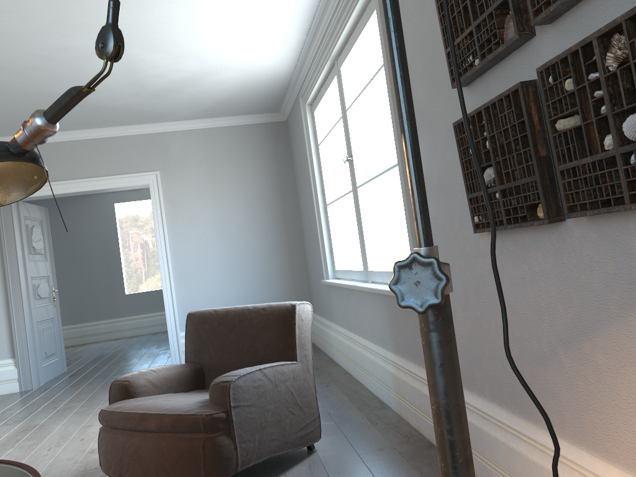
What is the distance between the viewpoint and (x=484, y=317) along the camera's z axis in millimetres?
2148

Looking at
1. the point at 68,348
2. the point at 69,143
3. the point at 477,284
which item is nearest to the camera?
the point at 477,284

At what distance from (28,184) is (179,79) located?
431 cm

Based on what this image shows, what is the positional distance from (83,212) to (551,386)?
379 inches

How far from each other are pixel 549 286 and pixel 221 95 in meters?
4.49

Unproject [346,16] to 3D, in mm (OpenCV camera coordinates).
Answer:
(177, -1364, 3440)

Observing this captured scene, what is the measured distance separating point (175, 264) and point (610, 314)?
17.7 feet

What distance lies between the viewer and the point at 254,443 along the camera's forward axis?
2437 millimetres

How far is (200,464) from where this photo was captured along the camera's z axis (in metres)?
2.26

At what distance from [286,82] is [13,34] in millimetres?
2472

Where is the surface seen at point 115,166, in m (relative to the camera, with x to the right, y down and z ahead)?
(-2.28, -0.78, 6.21)

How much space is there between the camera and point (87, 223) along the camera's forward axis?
9.94 m

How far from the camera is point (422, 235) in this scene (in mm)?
519

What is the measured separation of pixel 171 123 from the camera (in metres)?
6.28

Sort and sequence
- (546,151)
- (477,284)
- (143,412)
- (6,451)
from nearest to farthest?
(546,151) → (477,284) → (143,412) → (6,451)

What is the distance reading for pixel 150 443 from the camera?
92.7 inches

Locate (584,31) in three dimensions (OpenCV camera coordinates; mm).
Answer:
(675, -515, 1397)

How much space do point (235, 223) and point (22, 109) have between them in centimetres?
243

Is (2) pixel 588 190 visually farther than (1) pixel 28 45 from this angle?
No

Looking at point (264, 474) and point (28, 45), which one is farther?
point (28, 45)

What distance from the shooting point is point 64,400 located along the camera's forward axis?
511 cm

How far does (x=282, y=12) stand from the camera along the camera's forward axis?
386cm

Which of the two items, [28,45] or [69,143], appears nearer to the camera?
[28,45]
